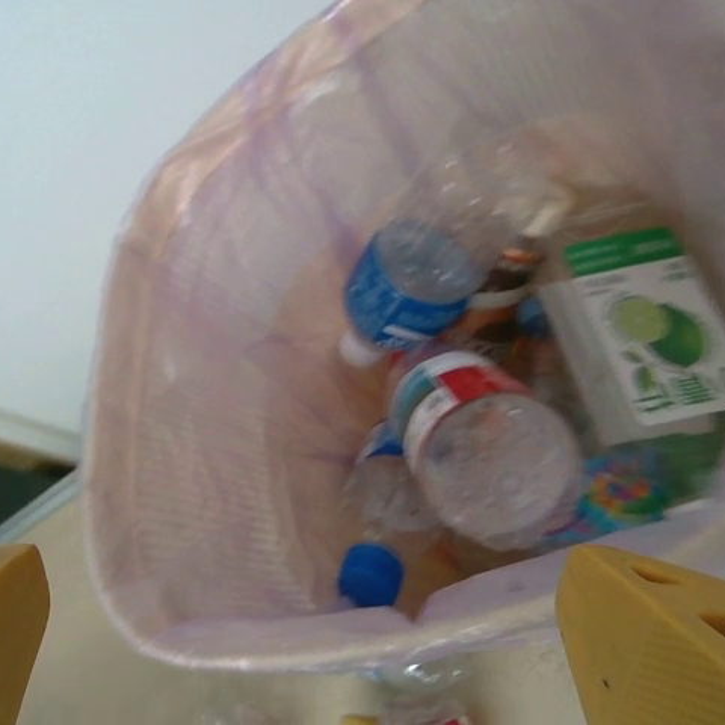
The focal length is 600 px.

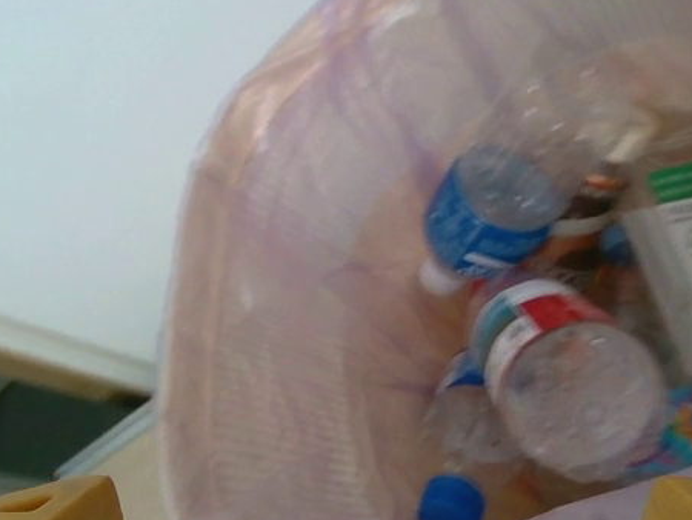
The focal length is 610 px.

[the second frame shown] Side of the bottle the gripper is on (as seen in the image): left
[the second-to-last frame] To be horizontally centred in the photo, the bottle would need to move left.
